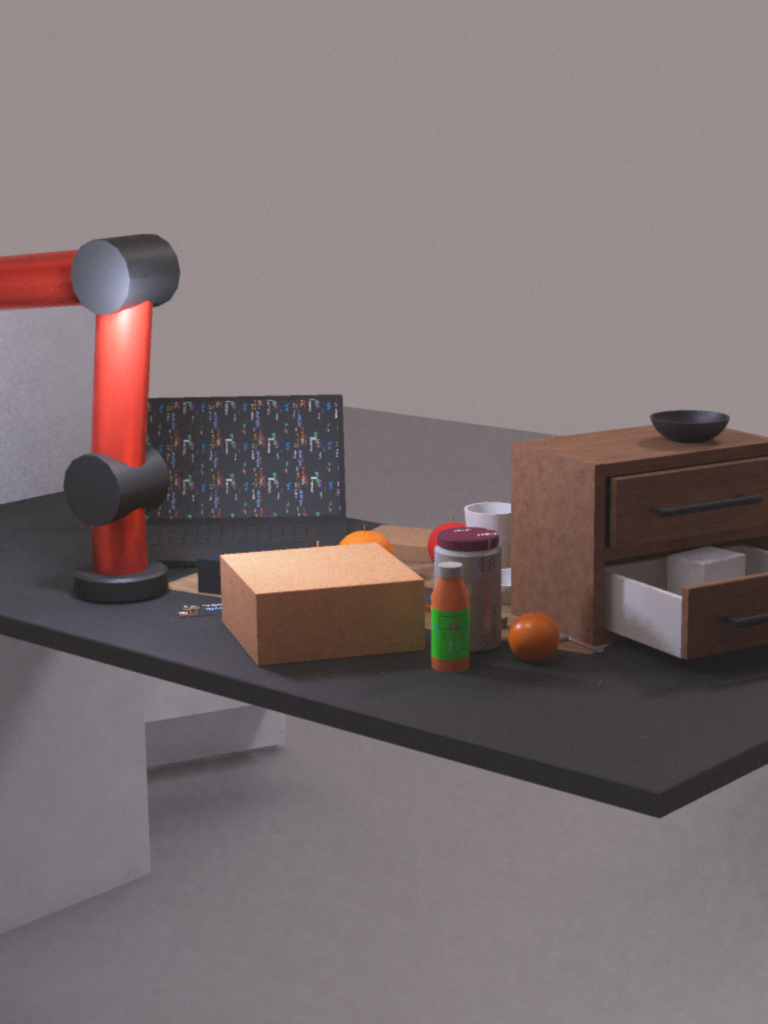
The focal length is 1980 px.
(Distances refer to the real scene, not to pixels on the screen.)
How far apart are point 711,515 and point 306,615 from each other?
544 millimetres

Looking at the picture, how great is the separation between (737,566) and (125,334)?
34.24 inches

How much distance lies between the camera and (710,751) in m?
2.119

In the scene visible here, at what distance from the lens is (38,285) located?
2737 mm

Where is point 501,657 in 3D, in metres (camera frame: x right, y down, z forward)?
(0.147, 0.182, 2.468)

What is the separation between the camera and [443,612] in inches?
94.34

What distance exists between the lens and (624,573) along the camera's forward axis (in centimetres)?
255.2

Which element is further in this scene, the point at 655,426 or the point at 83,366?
the point at 83,366

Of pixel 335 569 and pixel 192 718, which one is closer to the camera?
pixel 335 569

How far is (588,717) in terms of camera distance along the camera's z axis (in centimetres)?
223.5

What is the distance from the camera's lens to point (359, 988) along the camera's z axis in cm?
329.4

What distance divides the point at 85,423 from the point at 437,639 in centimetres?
128.8

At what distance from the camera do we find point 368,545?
8.729 ft

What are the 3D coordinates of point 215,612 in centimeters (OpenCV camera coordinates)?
(-22.9, 13.7, 268.7)

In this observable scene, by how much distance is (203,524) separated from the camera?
315.9cm

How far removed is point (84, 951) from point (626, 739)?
1594 mm

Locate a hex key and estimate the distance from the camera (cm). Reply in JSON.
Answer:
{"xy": [581, 644], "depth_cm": 250.5}

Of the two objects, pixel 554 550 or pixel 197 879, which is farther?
pixel 197 879

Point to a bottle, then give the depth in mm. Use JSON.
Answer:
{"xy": [450, 620], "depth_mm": 2397}
